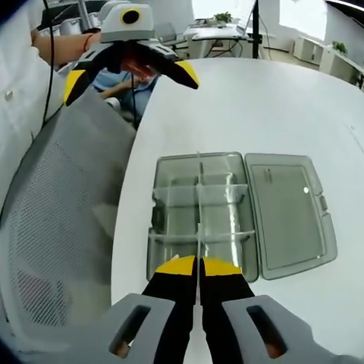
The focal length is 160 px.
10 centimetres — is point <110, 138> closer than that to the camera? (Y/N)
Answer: N
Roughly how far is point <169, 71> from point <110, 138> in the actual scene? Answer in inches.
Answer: 7.1 inches
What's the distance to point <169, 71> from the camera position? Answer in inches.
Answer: 6.8 inches
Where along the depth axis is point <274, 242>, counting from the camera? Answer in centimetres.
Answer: 15.1 centimetres
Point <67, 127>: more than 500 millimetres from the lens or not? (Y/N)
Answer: N
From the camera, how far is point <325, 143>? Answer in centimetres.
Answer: 23.4 centimetres
